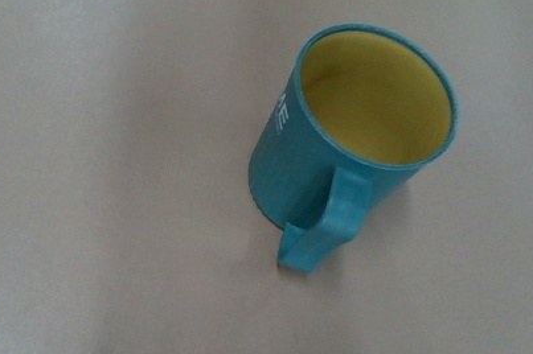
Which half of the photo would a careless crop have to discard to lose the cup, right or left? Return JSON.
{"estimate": "right"}

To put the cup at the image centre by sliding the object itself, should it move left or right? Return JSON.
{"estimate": "left"}

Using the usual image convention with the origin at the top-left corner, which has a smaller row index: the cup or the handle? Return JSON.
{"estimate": "the cup"}

